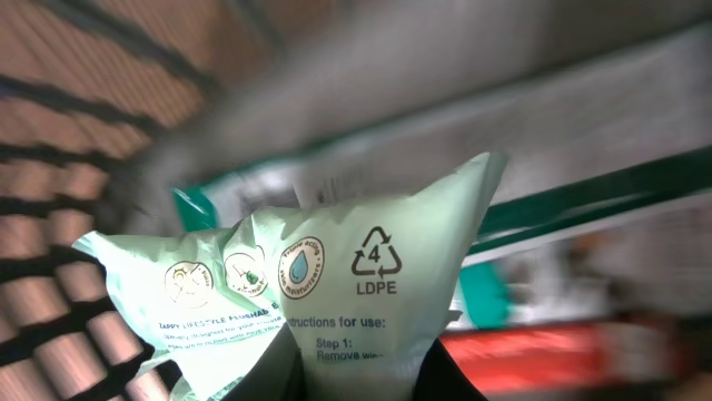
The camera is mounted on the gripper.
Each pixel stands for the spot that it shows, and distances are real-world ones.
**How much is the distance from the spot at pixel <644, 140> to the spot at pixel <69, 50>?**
0.246 metres

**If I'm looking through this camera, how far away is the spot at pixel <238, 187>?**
0.201 metres

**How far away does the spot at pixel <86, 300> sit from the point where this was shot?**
0.180 metres

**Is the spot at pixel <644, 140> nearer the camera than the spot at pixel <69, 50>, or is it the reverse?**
the spot at pixel <69, 50>

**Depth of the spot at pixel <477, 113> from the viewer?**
0.192 metres

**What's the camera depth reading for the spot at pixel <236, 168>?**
0.203 metres

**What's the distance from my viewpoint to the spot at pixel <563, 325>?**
0.189 metres

